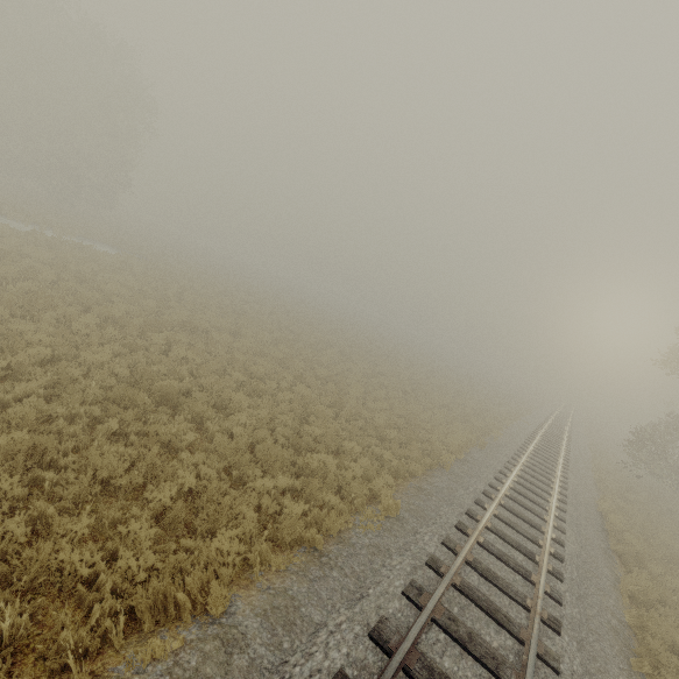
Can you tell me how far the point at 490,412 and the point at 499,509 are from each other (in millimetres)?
16774

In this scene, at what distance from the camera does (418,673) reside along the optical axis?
5.07m

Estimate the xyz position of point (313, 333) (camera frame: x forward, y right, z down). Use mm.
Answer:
(29625, -2021, -488)

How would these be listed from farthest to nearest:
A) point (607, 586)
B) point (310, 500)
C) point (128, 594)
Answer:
point (607, 586), point (310, 500), point (128, 594)

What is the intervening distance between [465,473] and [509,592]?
19.9ft

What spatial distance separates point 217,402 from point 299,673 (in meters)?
7.81

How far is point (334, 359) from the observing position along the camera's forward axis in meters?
23.5

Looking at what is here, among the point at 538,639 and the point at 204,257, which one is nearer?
the point at 538,639

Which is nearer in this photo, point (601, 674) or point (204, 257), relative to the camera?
point (601, 674)

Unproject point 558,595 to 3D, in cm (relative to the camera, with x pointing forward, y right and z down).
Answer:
(816, 475, 555)

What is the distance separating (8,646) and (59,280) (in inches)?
592

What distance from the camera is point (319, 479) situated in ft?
30.9

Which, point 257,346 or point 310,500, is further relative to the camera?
point 257,346

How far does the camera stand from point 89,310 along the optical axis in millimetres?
14526

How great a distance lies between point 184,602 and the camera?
16.4ft

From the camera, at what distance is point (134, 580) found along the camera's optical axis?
5.12 metres

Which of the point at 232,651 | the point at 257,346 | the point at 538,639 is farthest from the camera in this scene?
the point at 257,346

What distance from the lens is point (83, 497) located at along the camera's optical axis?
631 cm

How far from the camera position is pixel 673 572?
41.7 ft

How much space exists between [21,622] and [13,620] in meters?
0.09

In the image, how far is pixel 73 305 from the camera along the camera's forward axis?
13354 mm

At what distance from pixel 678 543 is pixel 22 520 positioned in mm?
23694
